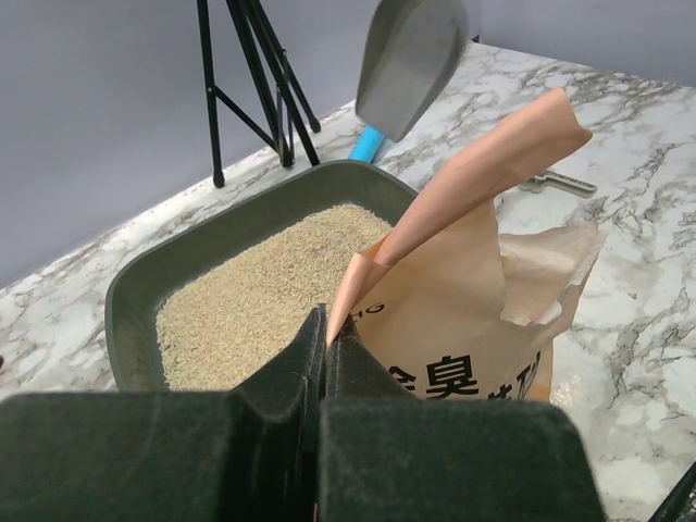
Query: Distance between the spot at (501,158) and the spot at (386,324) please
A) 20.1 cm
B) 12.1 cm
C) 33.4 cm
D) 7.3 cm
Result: D) 7.3 cm
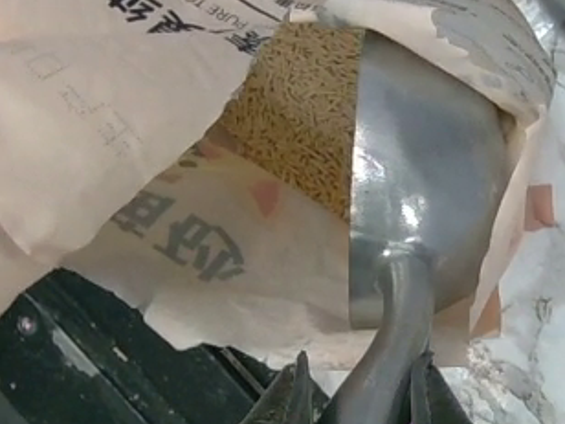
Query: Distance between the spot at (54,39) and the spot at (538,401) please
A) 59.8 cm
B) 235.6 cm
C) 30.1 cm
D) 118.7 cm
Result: C) 30.1 cm
